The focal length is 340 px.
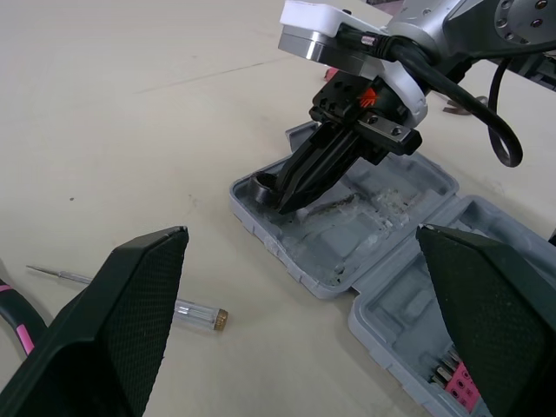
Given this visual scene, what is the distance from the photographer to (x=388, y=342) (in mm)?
210

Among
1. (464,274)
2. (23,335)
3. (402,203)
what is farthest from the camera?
(402,203)

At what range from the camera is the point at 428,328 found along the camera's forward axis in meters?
0.229

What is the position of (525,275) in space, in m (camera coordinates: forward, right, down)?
(0.065, 0.047, 0.012)

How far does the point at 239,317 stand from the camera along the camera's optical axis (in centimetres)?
22.3

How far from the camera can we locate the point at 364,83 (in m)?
0.216

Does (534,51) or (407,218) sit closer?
(534,51)

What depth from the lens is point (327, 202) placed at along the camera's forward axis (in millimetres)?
289

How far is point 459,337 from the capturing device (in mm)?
81

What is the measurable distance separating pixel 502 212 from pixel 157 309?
32.6cm

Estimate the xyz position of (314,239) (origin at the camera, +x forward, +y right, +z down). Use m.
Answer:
(0.267, 0.029, 0.022)

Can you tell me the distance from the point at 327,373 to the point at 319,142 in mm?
150

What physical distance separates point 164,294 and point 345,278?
0.184 metres

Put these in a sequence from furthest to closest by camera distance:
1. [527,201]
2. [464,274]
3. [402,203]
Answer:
[527,201], [402,203], [464,274]

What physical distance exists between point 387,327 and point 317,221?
9.7 cm

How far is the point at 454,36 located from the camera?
0.699 feet

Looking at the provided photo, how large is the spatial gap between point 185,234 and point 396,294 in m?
0.188

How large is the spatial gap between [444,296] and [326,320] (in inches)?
6.03

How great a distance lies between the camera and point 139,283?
0.070 metres

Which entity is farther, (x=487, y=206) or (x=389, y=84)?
(x=487, y=206)

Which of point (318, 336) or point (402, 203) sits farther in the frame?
point (402, 203)

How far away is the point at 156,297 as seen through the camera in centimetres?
7.8

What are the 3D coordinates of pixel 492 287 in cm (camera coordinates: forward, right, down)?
(6.8, 4.3, 1.5)
